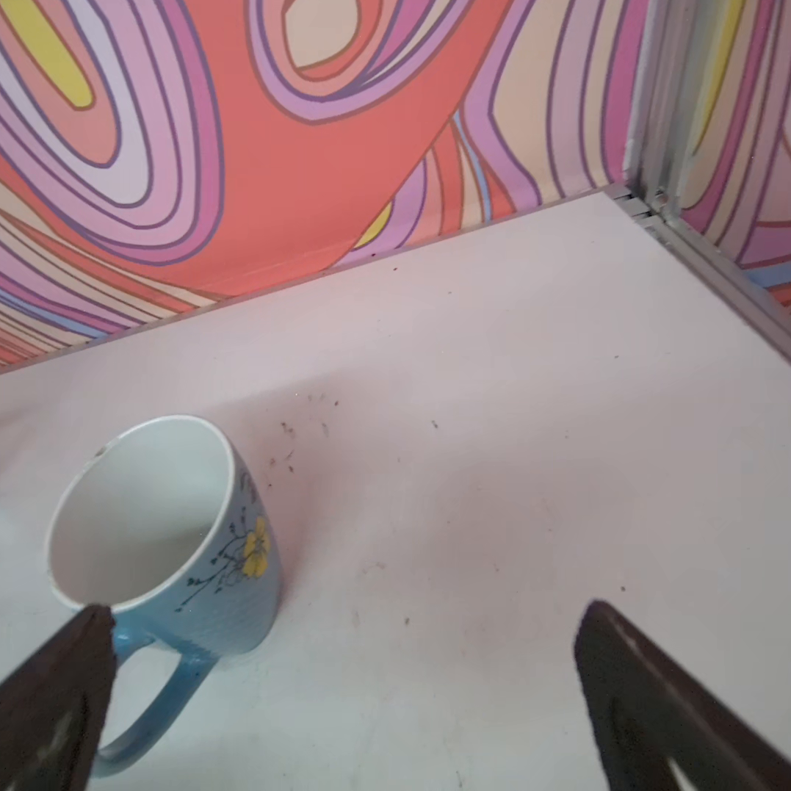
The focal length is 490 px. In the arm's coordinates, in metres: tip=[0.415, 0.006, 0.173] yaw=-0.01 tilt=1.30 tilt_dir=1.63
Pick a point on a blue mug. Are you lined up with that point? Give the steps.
Blue mug: pixel (161, 544)
Going straight down, the gripper lands at: (428, 782)
Offset right in the image: about -0.119 m
Offset up in the image: about 0.089 m
Image right, in the arm's axes = (cos(yaw), sin(yaw)) = (cos(-0.01), sin(-0.01)) = (1.000, -0.010)
Image up, in the arm's axes = (-sin(yaw), cos(yaw)) = (0.010, 1.000)
Move = offset right * image right + offset up * image up = -0.119 * (1.000, -0.010) + 0.089 * (0.010, 1.000) = (-0.118, 0.090) m
Target = tip + move = (0.415, 0.006) + (-0.118, 0.090) = (0.297, 0.096) m
Distance to move = sqrt((-0.118)^2 + 0.090^2) = 0.148 m
Lined up (within 0.02 m)? 0.148 >= 0.02, so no
